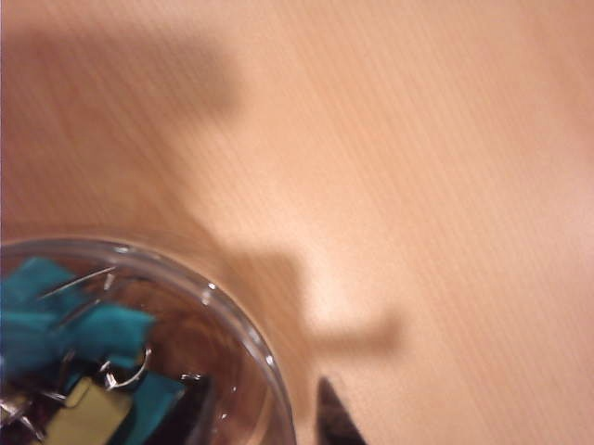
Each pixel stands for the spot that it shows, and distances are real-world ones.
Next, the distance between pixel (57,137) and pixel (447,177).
A straight line from pixel (57,137) to pixel (447,177) would be 141mm long.

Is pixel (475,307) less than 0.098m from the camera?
Nope.

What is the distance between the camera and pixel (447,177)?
From the lens, pixel (447,177) is about 165mm away.

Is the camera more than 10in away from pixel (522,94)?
Nope.

